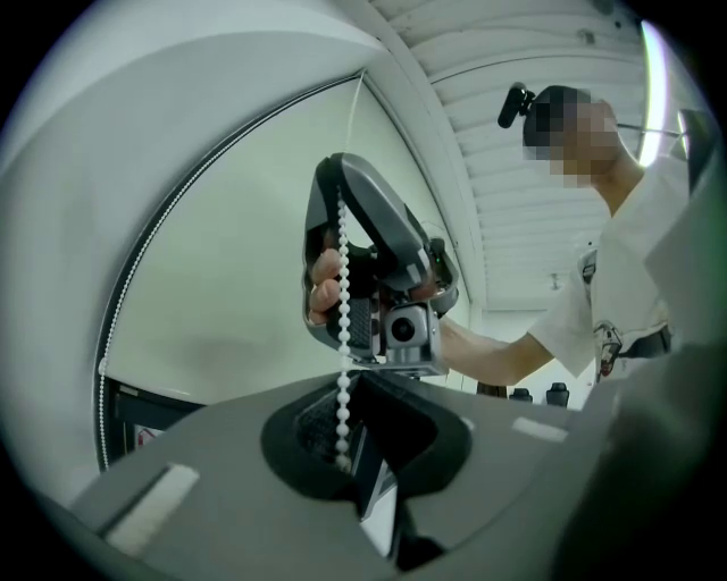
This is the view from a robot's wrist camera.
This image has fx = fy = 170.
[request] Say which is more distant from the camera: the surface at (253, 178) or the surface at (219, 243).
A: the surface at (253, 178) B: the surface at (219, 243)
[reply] A: the surface at (253, 178)
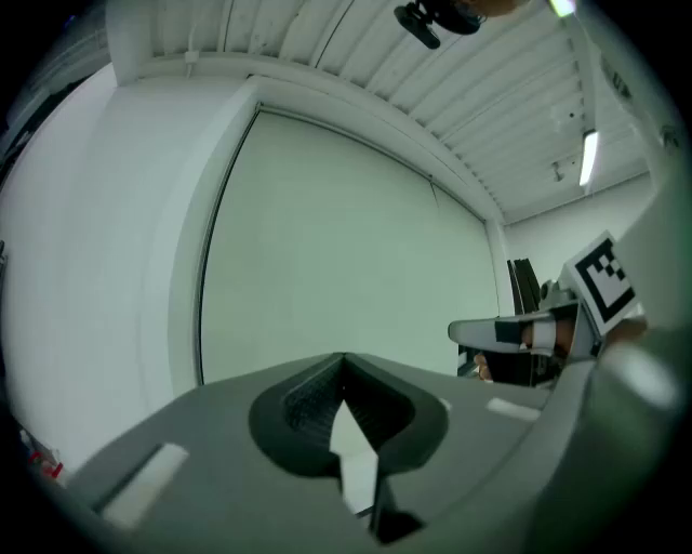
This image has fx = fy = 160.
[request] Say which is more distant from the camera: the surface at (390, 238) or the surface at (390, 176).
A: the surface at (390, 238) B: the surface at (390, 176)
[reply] B: the surface at (390, 176)
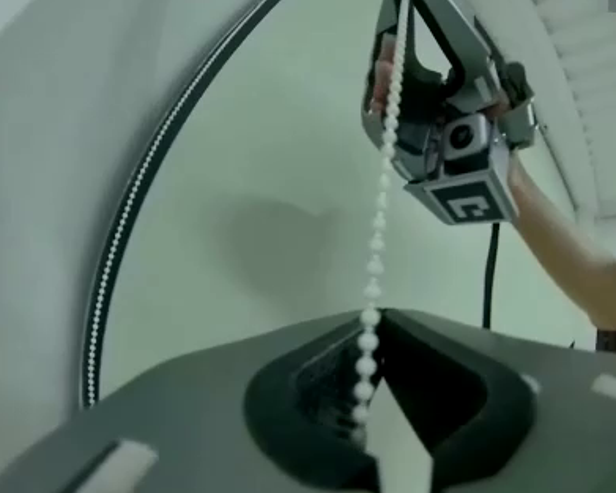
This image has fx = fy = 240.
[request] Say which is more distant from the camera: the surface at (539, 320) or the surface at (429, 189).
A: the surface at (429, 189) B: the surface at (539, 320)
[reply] B: the surface at (539, 320)
